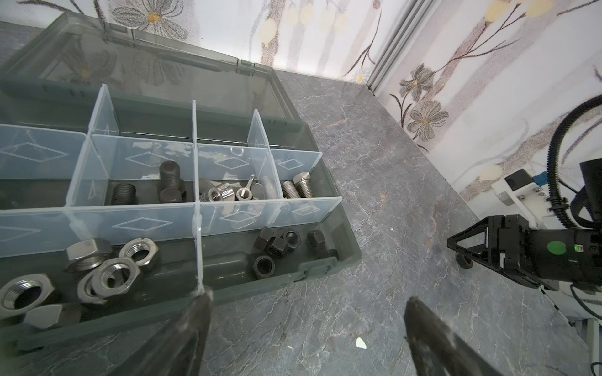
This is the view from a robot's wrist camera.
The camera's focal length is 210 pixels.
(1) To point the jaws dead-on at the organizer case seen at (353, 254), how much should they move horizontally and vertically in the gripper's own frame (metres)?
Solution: Go 0.050 m to the right and 0.070 m down.
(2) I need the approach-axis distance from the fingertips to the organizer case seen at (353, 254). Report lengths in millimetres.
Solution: 104 mm or so.
